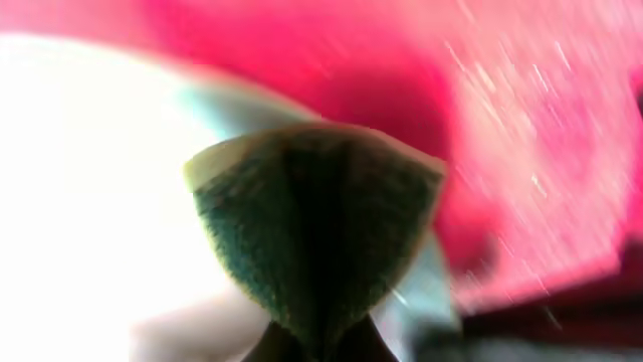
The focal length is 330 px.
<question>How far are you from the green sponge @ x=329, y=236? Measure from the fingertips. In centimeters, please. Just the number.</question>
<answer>2.9</answer>
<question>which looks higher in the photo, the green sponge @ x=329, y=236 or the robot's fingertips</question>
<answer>the green sponge @ x=329, y=236</answer>
